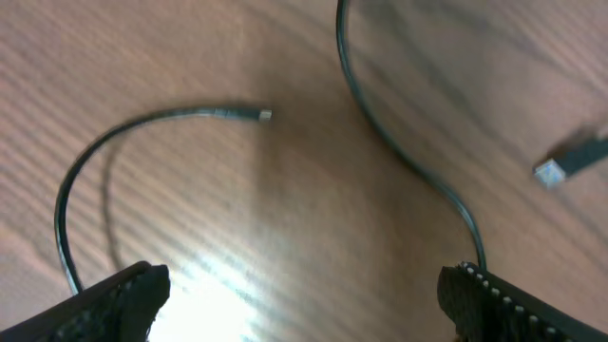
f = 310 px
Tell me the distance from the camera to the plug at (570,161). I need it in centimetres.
19.4 cm
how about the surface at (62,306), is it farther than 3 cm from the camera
Yes
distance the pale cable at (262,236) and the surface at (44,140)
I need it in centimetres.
Not in frame
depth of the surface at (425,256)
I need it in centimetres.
19.1 cm
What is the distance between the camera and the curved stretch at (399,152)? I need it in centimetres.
19.3 cm
